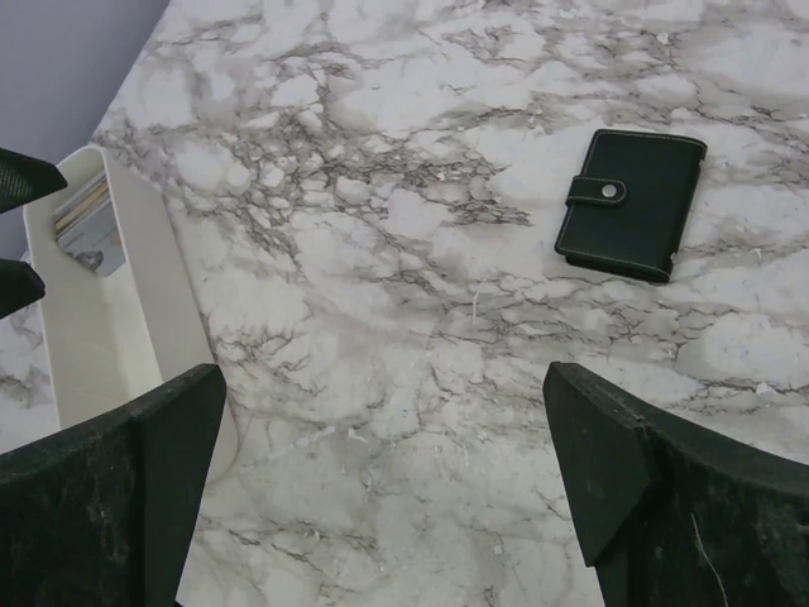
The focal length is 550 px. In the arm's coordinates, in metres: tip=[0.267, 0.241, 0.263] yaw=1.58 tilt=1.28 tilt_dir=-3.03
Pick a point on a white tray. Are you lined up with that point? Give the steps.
White tray: pixel (154, 304)
Going straight down, the gripper lands at: (527, 465)
Gap right in the image ≈ -0.280 m
Gap up in the image ≈ 0.135 m
Image right, in the arm's axes = (cos(yaw), sin(yaw)) = (cos(1.58), sin(1.58)) = (-0.009, 1.000)
Image up, in the arm's axes = (-sin(yaw), cos(yaw)) = (-1.000, -0.009)
Move = gap right · image right + gap up · image up = -0.280 · (-0.009, 1.000) + 0.135 · (-1.000, -0.009) = (-0.132, -0.281) m
Target = tip + move = (0.267, 0.241) + (-0.132, -0.281) = (0.135, -0.040) m
Length of the move = √((-0.132)² + (-0.281)²) = 0.310 m
Lined up (within 0.02 m)? 0.310 ≥ 0.02, so no
